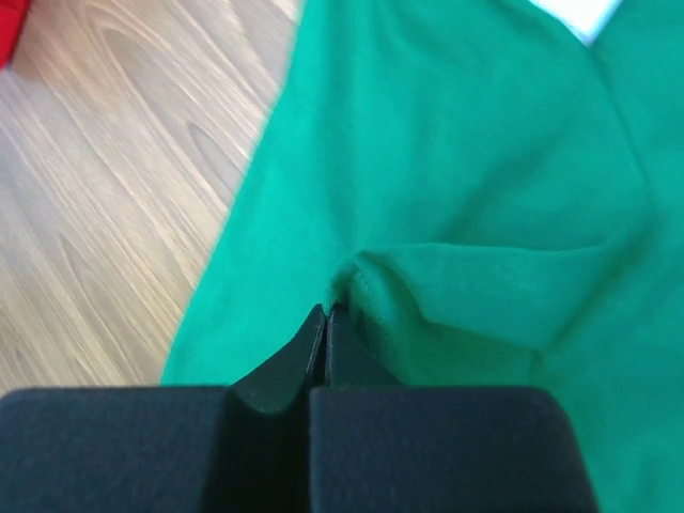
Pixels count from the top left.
**Question:** Tell me: the spot at (593,119) or the spot at (16,320), which is nearer the camera?
**Answer:** The spot at (593,119) is nearer the lens.

**Question:** From the camera, how far is the spot at (462,263)?
**Answer:** I'd estimate 15.3 cm.

**Question:** What's the camera's distance to the spot at (568,136)?
**Answer:** Somewhere near 14.2 cm.

**Question:** Guess how far the spot at (457,111) is from the lens.
**Answer:** The camera is 15.8 cm from the spot at (457,111).

**Question:** Quick one: depth of the spot at (540,274)?
**Answer:** I'd say 14.4 cm.

**Question:** If you measured straight from the spot at (457,111) to the spot at (16,320) with a ruler, what would you get?
**Answer:** Looks like 40.0 cm.

**Question:** Depth to the spot at (99,61), please.
**Answer:** Somewhere near 26.7 cm.

**Question:** What distance is there between the spot at (462,263) and the spot at (593,119)?
**Answer:** About 6.4 cm apart.

